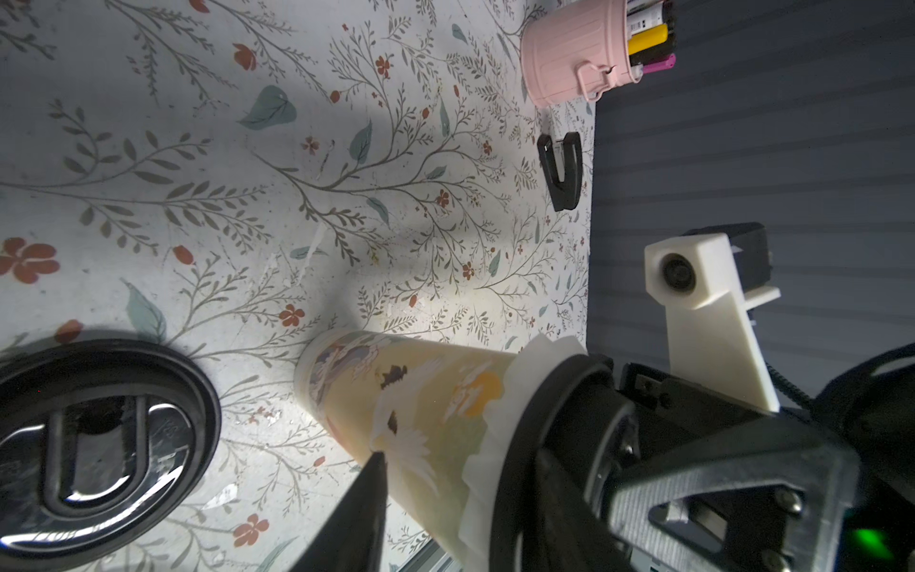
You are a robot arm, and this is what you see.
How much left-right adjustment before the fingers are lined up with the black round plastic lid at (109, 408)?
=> left 14.4 cm
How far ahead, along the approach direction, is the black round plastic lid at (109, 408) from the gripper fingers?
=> about 3.5 cm
